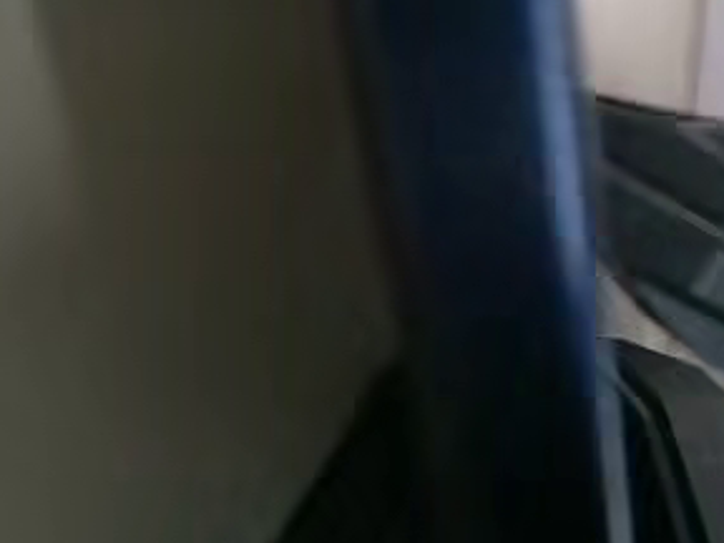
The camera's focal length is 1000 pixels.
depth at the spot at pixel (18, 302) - 7 cm
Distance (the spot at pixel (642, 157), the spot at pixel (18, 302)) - 7 cm
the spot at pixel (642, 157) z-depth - 12 cm
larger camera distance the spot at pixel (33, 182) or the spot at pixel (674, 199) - The spot at pixel (674, 199)
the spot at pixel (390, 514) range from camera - 7 cm
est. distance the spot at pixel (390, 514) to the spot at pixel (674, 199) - 7 cm
